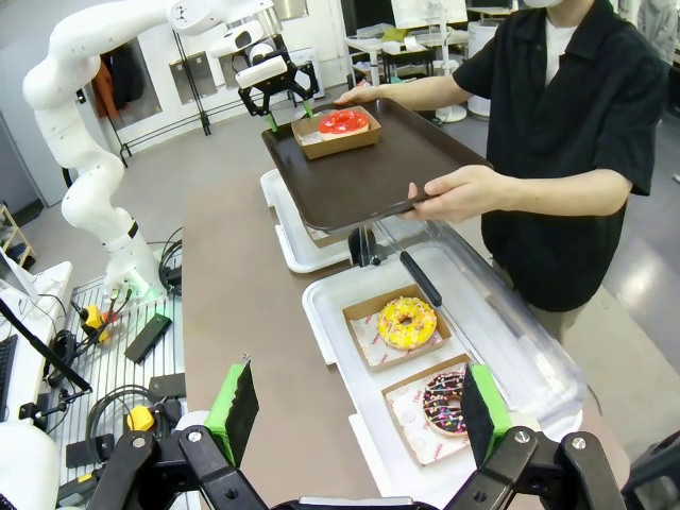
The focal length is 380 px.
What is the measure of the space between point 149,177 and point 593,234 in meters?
3.65

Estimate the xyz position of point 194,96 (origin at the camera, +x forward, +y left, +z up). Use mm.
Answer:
(3772, 1611, 1844)

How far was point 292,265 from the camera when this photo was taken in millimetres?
762

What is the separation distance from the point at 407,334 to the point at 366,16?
3596 mm

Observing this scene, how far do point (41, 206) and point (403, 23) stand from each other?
4388 millimetres

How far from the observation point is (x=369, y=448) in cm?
47.5

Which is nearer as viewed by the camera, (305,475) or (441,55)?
(305,475)

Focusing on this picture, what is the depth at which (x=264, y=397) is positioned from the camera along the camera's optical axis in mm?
585

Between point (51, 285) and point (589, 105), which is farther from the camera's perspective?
point (51, 285)

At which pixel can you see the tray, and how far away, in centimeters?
[373, 170], 59.2 centimeters

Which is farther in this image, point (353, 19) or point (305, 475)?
point (353, 19)

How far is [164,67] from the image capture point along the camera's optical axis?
11.384ft

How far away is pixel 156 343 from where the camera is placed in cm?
89.5

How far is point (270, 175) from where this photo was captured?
3.508 feet

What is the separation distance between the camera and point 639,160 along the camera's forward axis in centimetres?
42.7

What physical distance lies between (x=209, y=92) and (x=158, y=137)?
2.581 ft

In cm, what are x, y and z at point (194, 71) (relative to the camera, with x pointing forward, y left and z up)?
(361.8, 158.3, 207.8)

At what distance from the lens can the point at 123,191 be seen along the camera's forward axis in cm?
322.3
